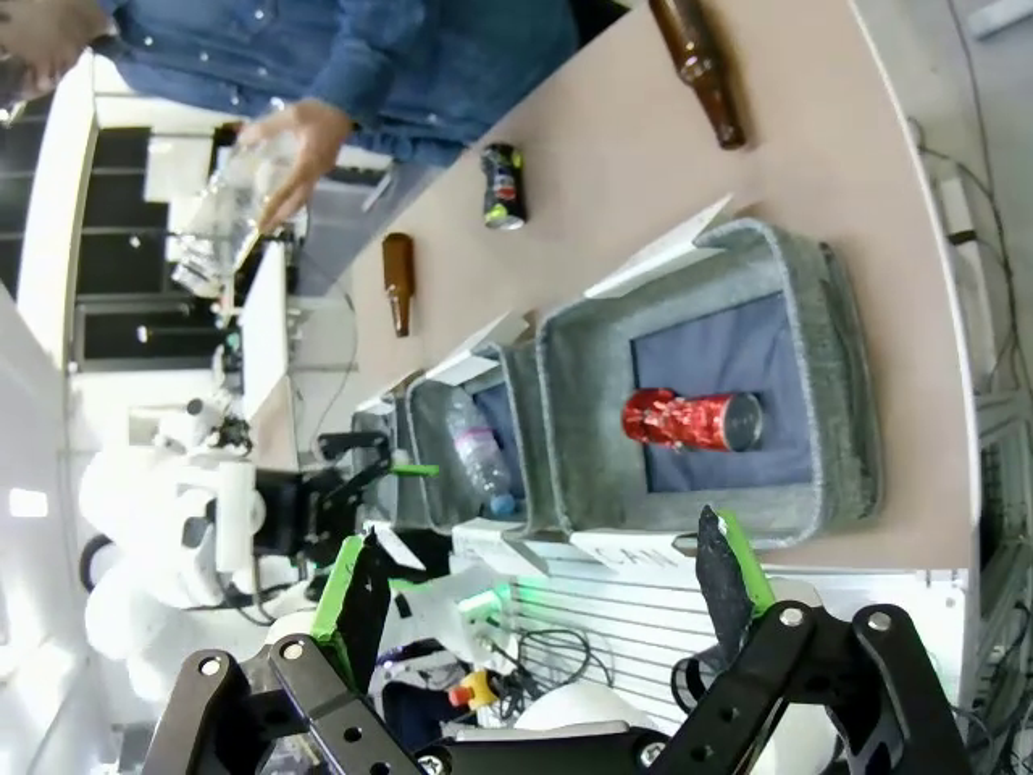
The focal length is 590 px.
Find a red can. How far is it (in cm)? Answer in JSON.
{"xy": [693, 417], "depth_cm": 48.4}
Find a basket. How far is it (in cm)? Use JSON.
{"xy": [848, 389], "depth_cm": 36.4}
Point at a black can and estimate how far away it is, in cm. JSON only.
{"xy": [504, 181], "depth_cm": 73.5}
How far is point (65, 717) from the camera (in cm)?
267.9
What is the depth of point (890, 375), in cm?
38.0
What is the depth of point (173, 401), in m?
5.313
